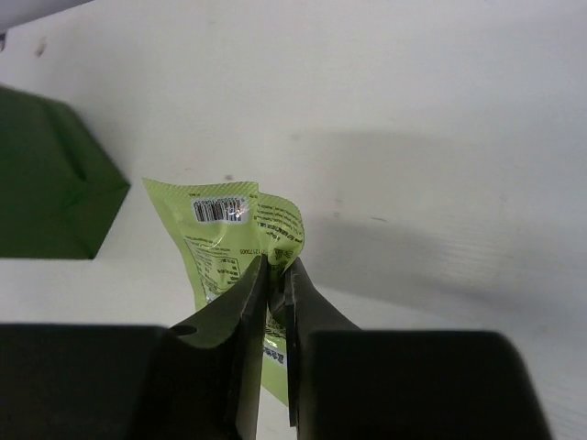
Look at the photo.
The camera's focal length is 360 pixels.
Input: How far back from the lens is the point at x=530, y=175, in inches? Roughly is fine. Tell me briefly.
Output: Seen from the camera, the point at x=530, y=175 lies at a depth of 8 inches.
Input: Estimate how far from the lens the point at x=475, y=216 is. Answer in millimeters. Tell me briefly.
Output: In this image, the depth of the point at x=475, y=216 is roughly 214 millimeters.
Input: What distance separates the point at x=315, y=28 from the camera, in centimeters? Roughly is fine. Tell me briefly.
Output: The distance from the camera to the point at x=315, y=28 is 29 centimeters.
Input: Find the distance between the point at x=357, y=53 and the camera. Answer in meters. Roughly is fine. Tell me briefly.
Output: Along the camera's viewing axis, the point at x=357, y=53 is 0.26 meters out.
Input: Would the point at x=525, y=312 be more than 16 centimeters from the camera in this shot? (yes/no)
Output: yes
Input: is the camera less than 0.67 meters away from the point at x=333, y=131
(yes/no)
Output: yes
